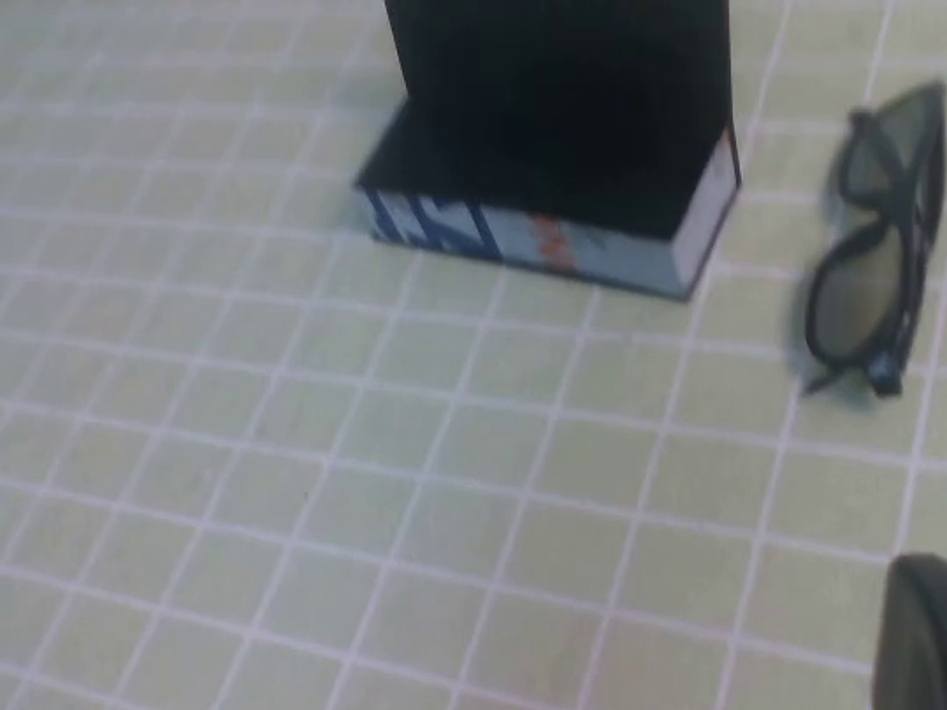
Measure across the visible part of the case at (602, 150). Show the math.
Actual size ≈ 16.9 cm
Edges: (375, 150), (735, 150)
Size in pixels = 735 - 375 = 360 px
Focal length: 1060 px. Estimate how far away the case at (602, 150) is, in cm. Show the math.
Distance = focal length * actual size / size in pixels = 1060 * 16.9 / 360 = 49.8 cm
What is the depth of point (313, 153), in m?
0.60
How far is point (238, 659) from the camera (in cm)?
43.0
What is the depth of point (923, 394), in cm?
41.2
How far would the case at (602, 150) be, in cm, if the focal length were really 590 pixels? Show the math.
Distance = focal length * actual size / size in pixels = 590 * 16.9 / 360 = 27.7 cm
